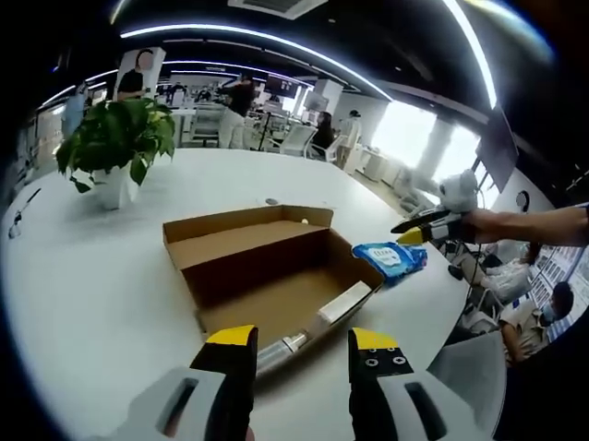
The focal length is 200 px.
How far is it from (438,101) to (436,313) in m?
4.508

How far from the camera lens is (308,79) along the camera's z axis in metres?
4.905

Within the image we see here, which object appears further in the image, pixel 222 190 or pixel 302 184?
pixel 302 184

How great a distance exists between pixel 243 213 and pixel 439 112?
497.4cm

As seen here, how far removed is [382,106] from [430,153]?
185.9cm

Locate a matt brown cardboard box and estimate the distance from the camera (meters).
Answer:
[267,267], 0.318 meters

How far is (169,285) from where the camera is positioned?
26.4 centimetres

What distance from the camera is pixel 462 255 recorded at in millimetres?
1282

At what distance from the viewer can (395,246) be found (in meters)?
0.507

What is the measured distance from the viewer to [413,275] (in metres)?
0.487

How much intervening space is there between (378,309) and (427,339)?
5.98 inches

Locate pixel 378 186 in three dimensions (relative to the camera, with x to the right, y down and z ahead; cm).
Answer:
(182.5, -76.3, 392.0)

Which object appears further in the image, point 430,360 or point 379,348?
point 430,360

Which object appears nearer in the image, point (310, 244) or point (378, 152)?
point (310, 244)

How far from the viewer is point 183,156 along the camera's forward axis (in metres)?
0.734

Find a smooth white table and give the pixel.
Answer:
(110, 277)

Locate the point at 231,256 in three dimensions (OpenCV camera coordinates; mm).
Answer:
(-86, 47, 252)

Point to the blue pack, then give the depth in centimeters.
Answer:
(390,256), 45.5 centimeters

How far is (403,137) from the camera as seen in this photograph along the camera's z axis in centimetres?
390.5

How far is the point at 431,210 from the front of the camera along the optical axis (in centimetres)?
31.7
